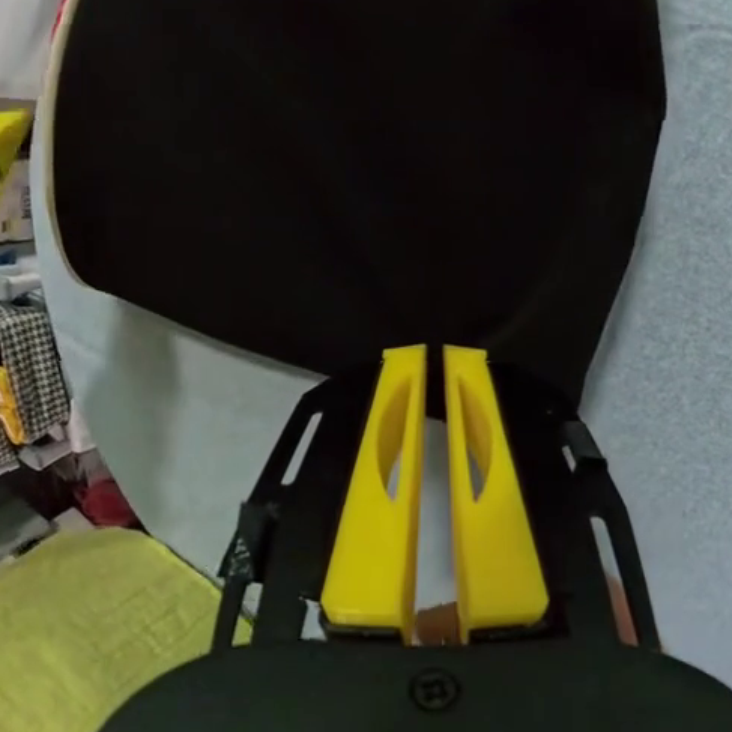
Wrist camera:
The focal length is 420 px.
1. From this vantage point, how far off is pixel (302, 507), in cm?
8 cm
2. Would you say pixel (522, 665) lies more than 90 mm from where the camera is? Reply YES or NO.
NO
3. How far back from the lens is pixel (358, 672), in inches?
2 in
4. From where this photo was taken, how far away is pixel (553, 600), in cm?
6 cm
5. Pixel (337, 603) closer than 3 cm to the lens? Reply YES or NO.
NO
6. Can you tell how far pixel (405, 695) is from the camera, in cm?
4 cm
